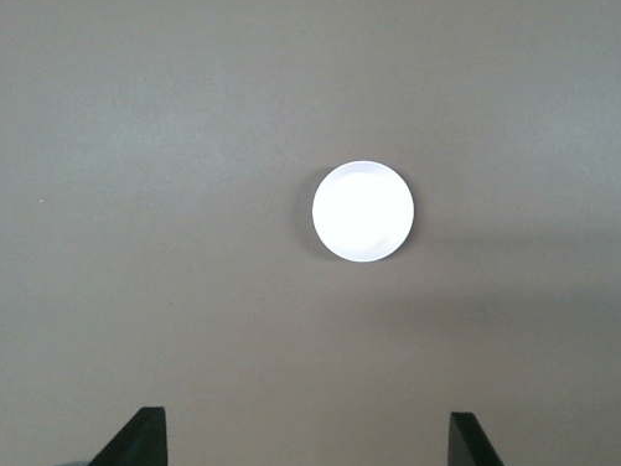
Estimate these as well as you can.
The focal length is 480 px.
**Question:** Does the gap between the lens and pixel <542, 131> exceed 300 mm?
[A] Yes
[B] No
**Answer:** A

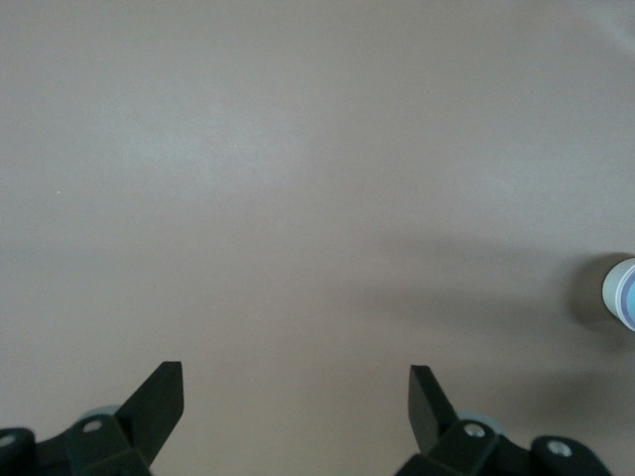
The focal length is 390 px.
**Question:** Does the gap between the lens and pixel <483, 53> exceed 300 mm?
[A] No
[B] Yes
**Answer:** B

